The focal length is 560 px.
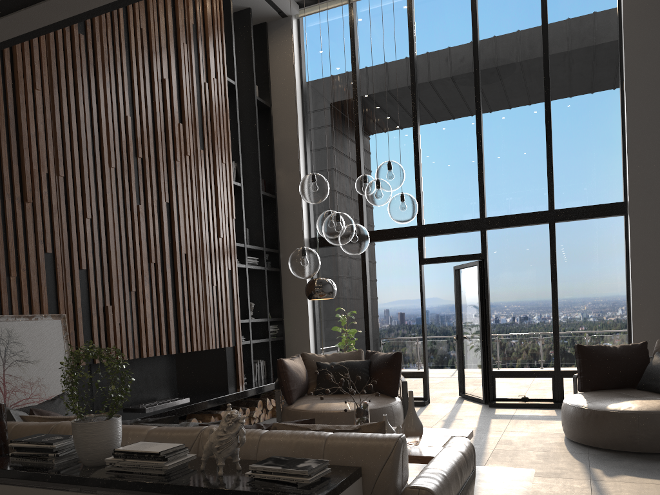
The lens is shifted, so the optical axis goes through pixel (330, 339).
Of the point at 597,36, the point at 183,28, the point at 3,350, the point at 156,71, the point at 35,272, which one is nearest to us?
the point at 3,350

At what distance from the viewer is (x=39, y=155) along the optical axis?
4.58 metres

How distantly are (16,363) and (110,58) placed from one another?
303 centimetres

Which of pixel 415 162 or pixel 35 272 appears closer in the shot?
pixel 35 272

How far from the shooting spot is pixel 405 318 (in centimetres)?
812

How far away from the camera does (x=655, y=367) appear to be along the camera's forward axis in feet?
17.9

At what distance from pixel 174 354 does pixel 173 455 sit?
14.8 feet

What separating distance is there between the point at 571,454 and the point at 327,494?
3.65 metres

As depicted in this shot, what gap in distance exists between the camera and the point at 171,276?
6.04 meters

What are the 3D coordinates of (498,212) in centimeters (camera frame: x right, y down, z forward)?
(225, -169, 753)

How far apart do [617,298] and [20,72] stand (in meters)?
6.73

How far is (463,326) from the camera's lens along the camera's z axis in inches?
329

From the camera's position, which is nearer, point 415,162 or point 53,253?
point 53,253

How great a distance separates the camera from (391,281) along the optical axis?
8.18 metres

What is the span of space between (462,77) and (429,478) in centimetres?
680

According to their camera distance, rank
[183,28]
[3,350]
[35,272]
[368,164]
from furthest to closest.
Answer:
[368,164]
[183,28]
[35,272]
[3,350]

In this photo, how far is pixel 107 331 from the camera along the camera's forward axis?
5175 millimetres

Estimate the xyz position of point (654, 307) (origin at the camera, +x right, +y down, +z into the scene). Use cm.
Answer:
(382, -37, 663)

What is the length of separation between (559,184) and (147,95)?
16.5 feet

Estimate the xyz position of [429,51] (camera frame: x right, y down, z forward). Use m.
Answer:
(1.37, -3.97, 7.77)

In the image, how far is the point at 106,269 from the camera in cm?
518

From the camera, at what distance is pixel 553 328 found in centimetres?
724

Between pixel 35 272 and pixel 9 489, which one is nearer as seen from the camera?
pixel 9 489
